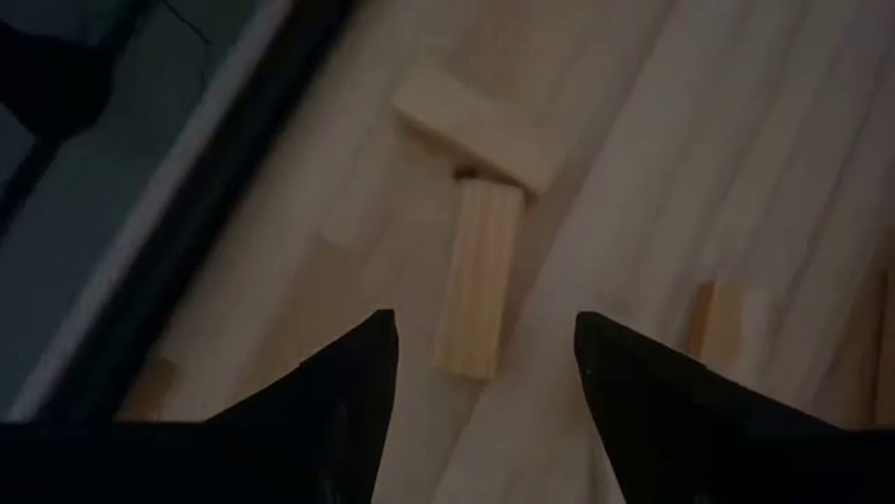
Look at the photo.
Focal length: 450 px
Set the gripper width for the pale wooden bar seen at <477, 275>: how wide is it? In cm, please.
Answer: Approximately 2.5 centimeters
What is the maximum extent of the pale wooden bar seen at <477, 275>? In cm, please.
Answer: Approximately 8.0 centimeters
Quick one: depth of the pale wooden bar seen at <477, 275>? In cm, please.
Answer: Approximately 18.6 centimeters
